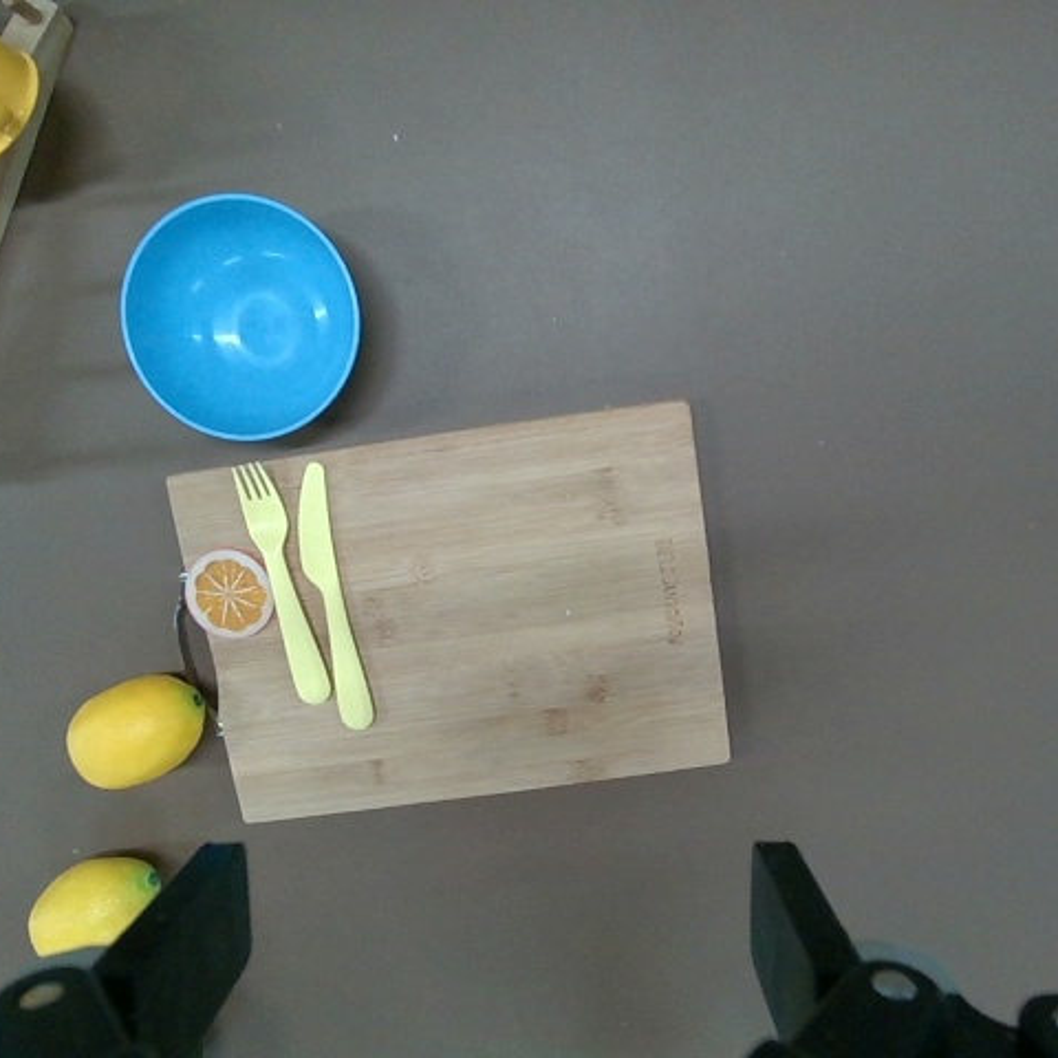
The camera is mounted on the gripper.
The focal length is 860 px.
Would the orange at column 228, row 585 make it through a 4 cm-wide passage? Write 1 for yes and 0 for no. -> 0
